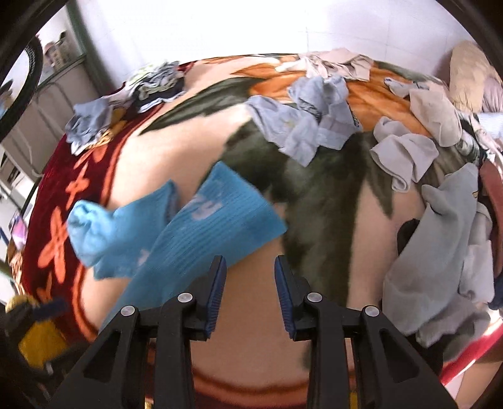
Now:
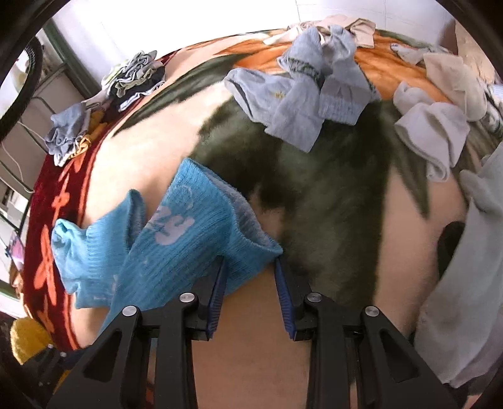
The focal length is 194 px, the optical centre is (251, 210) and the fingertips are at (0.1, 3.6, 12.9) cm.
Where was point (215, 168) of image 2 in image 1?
[240, 172]
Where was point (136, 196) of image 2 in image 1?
[172, 186]
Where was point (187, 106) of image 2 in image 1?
[213, 120]
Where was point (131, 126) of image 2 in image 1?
[159, 128]
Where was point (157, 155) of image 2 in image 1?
[186, 157]
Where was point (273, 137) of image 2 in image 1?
[283, 154]
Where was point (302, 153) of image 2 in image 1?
[301, 166]
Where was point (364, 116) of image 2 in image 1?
[348, 143]
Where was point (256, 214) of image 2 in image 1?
[270, 206]
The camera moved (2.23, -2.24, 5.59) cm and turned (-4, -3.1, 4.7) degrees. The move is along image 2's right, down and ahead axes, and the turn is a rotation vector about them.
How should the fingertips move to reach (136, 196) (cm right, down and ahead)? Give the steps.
Match in image 1: (172, 186)
Lens distortion: too large to triangulate
Depth by eye ≈ 14.9 cm
Right of the camera ≈ -10.1 cm
Down from the camera ≈ -1.3 cm
From the fingertips = (right, down, depth) - fingertips = (-10.1, -1.3, 14.9) - (0.1, 3.6, 12.9) = (-10.2, -4.9, 2.0) cm
Is that point where the fingertips would close? no
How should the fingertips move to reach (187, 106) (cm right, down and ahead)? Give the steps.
Match in image 1: (213, 120)
Lens distortion: too large to triangulate
Depth by eye ≈ 19.8 cm
Right of the camera ≈ -7.7 cm
Down from the camera ≈ -12.5 cm
From the fingertips = (right, down, depth) - fingertips = (-7.7, -12.5, 19.8) - (0.1, 3.6, 12.9) = (-7.8, -16.1, 6.9) cm
Is that point where the fingertips would close? no
